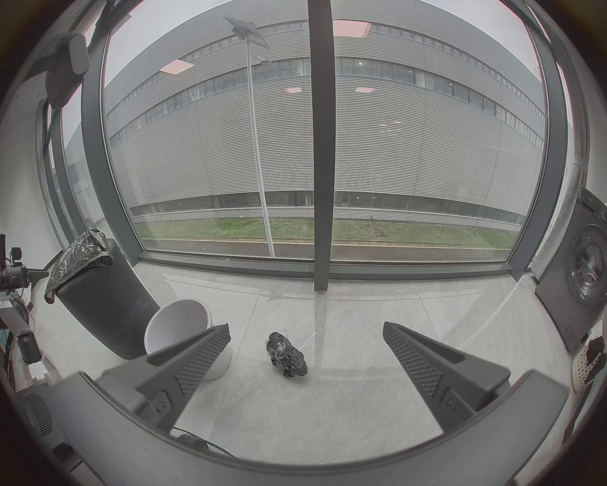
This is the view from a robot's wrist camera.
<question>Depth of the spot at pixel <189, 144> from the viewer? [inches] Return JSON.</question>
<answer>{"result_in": 24.4}</answer>
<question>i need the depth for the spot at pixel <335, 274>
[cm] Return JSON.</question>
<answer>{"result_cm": 81.2}</answer>
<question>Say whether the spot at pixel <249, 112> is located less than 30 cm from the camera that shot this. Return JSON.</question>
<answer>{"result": false}</answer>
